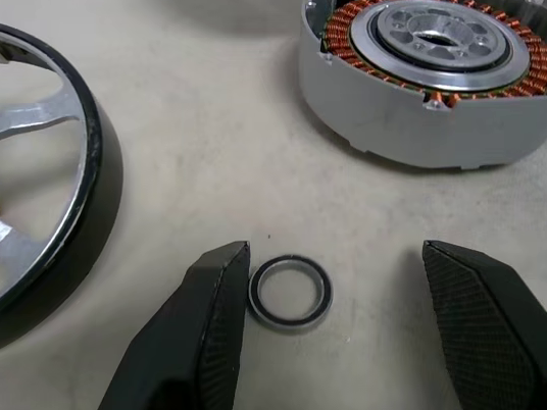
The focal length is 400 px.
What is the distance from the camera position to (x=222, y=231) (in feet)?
0.36

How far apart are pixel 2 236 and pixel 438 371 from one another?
0.309 feet

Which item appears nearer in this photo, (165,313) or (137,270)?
(165,313)

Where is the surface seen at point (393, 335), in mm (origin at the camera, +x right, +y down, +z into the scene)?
(28, 30, 90)

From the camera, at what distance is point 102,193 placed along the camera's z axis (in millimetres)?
91

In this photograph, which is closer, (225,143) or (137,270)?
(137,270)

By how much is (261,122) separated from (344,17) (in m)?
0.05

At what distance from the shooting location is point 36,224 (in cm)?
10.9

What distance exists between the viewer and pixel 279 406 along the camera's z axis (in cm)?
8.1

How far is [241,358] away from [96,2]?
0.18 metres

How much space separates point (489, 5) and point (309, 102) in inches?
3.27

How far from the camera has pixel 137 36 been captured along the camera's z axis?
0.17m

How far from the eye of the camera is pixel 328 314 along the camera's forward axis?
94 mm

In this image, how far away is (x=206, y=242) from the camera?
10.6cm

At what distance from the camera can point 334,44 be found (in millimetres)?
129

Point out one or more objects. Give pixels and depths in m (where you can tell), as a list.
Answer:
- rotor [21,176]: 0.119 m
- housing [445,68]: 0.116 m
- small ring [290,293]

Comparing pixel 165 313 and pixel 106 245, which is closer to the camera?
pixel 165 313

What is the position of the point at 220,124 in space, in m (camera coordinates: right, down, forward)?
(-0.017, -0.027, 0.136)
